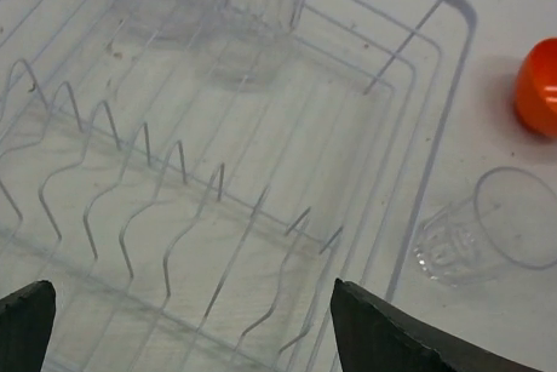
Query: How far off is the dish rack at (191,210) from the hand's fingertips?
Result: 9.9 inches
